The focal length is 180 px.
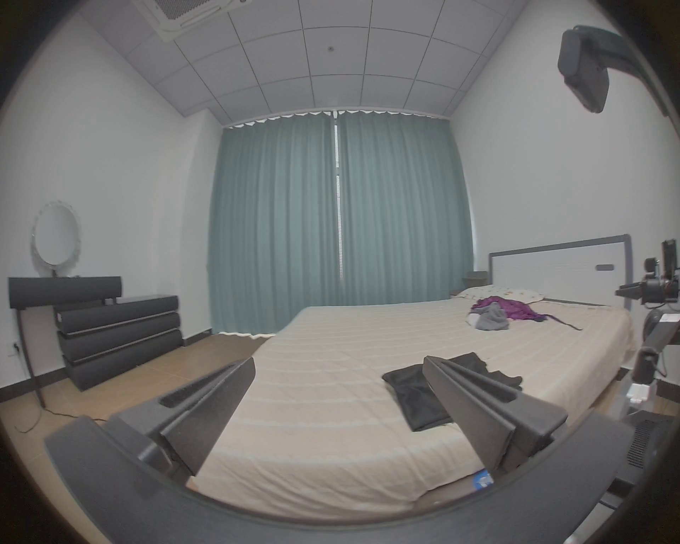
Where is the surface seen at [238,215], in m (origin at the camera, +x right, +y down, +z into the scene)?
(-1.203, -0.690, 1.979)

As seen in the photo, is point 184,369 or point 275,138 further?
point 275,138

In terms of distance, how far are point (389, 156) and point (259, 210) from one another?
66.41 inches

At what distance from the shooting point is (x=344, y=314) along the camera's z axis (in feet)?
4.436

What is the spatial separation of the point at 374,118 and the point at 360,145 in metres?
0.537

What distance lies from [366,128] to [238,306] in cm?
273.7

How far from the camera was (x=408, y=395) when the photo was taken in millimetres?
345

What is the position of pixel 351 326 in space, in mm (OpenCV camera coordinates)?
(68, 299, 1002)

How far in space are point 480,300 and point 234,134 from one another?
10.896 ft

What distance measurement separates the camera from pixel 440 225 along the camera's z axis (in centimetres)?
196.6

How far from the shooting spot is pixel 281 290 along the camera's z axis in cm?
197.7

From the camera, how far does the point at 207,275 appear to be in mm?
1960

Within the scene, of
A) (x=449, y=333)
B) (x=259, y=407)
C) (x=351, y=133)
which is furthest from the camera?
(x=351, y=133)

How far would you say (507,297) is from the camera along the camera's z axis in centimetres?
106.0

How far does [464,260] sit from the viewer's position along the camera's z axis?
77.79 inches

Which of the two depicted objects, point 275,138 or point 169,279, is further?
point 275,138

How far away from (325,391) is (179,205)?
2.247m

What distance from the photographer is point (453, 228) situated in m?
1.968

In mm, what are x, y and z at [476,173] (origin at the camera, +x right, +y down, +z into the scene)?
(1662, -1209, 1739)

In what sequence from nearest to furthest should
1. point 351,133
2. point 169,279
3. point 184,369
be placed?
point 184,369 < point 169,279 < point 351,133

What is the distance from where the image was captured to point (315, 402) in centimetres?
37.1

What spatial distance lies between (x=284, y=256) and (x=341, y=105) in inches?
83.56
